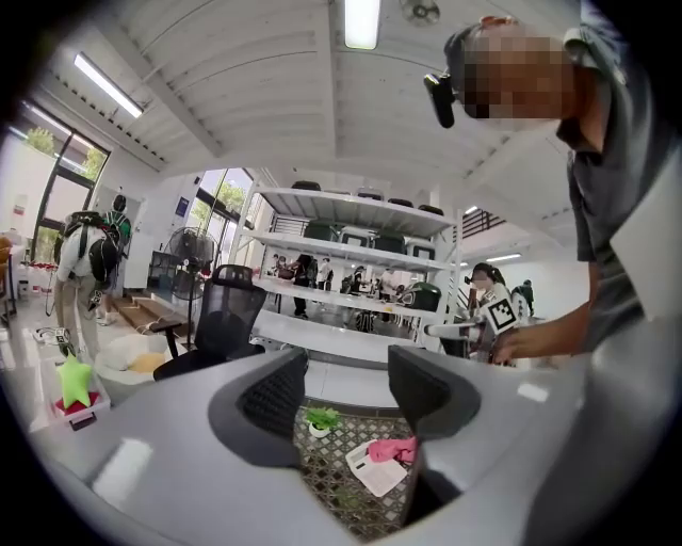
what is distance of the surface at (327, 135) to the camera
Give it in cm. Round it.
148 centimetres

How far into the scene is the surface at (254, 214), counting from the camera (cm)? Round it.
678 centimetres

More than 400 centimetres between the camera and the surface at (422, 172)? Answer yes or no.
no

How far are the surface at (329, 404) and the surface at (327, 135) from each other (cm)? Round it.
227 centimetres

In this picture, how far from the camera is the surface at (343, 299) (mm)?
1213 millimetres

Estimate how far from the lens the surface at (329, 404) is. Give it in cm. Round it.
55 centimetres

